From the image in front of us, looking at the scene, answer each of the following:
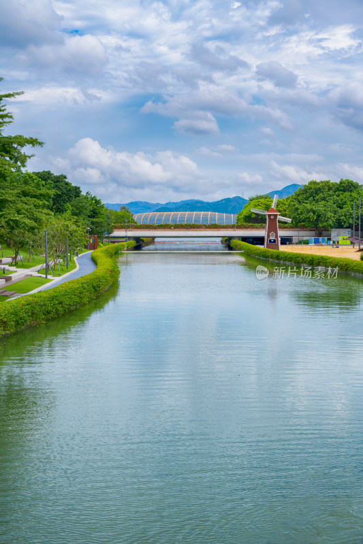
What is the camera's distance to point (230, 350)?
65.3ft

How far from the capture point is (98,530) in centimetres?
816

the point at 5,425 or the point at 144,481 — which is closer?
the point at 144,481

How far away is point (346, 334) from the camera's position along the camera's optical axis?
23.0m

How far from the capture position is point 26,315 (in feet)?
79.4

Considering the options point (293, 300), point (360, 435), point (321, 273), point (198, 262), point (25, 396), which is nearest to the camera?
point (360, 435)

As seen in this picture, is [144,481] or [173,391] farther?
[173,391]

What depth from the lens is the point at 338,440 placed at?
11.4 metres

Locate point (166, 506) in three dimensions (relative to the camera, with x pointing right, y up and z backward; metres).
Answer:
(-0.24, -3.72, -8.74)

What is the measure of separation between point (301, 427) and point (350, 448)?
132 centimetres

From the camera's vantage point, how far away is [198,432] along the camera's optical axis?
11.8m

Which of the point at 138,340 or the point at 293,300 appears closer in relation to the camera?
the point at 138,340

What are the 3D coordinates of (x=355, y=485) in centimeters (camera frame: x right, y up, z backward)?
(297, -365, -944)

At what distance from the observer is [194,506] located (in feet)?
28.8

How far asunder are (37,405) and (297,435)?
6.32 m

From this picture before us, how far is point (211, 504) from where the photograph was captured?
28.8 ft

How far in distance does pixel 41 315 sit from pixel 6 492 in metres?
17.1

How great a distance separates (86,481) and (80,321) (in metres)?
18.0

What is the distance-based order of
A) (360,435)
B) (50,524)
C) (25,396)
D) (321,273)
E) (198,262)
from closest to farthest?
(50,524)
(360,435)
(25,396)
(321,273)
(198,262)

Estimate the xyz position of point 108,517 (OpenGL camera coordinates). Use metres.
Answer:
(-1.11, -3.76, -8.45)

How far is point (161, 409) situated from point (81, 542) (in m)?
5.50

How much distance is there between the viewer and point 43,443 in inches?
446

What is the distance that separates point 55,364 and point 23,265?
38.5m
